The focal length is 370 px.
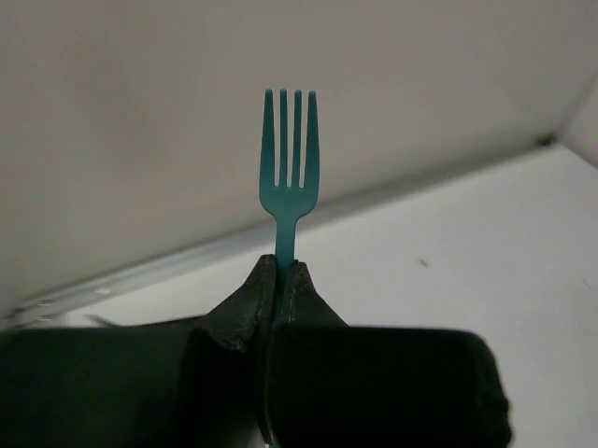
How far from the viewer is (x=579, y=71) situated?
74.4 cm

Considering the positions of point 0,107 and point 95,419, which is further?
point 0,107

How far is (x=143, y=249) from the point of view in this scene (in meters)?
0.624

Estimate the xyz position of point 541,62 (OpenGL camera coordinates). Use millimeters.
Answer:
(449, 307, -672)

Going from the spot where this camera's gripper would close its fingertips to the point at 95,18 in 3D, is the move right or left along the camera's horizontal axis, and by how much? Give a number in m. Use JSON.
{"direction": "left", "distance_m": 0.190}

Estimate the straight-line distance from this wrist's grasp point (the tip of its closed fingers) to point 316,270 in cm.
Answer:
48.1

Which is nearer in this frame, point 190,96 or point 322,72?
point 190,96

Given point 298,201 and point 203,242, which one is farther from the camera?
point 203,242

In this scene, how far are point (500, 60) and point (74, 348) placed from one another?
2.487ft

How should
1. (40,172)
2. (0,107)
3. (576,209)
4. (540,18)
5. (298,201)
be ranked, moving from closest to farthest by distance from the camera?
1. (298,201)
2. (0,107)
3. (40,172)
4. (540,18)
5. (576,209)

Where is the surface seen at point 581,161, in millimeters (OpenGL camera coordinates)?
(656, 154, -842)

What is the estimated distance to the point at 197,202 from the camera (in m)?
0.591

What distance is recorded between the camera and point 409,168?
0.763 meters

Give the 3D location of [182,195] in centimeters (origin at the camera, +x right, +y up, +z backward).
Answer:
(-18.0, 4.9, -56.8)

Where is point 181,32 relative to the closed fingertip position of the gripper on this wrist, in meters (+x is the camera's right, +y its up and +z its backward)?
(-0.120, 0.227, -0.242)

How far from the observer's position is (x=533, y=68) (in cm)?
67.7

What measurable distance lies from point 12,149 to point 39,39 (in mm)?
138

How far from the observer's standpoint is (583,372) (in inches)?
20.65

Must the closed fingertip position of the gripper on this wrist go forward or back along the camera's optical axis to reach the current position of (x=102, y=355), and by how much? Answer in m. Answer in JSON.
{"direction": "back", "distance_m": 0.117}

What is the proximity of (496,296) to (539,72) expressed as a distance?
17.37 inches

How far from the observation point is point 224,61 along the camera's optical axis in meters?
0.433

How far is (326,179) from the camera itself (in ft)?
2.230

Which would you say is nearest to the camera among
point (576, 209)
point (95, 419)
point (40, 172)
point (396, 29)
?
point (95, 419)

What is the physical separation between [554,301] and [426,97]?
1.312 feet

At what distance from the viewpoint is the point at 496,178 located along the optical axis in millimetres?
791

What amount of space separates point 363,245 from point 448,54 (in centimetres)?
33.9

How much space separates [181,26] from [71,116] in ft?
0.527
